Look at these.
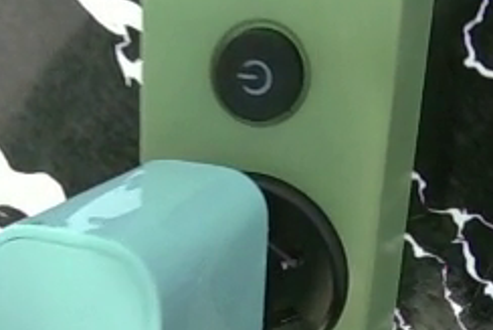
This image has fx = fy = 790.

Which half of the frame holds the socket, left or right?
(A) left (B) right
B
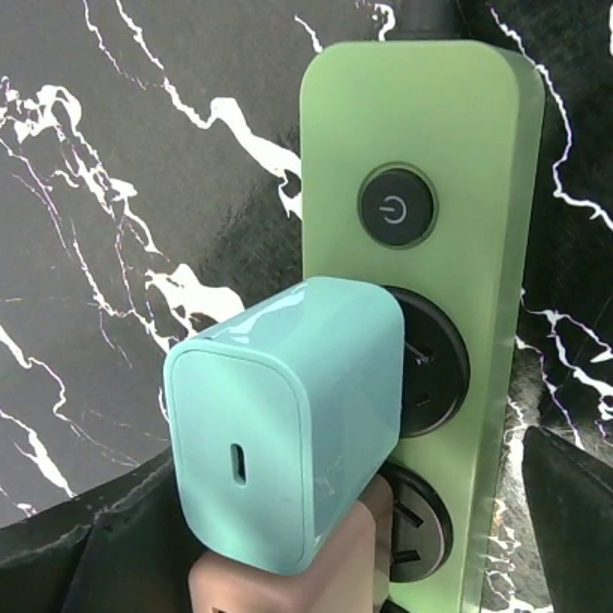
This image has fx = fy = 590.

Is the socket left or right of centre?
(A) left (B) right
B
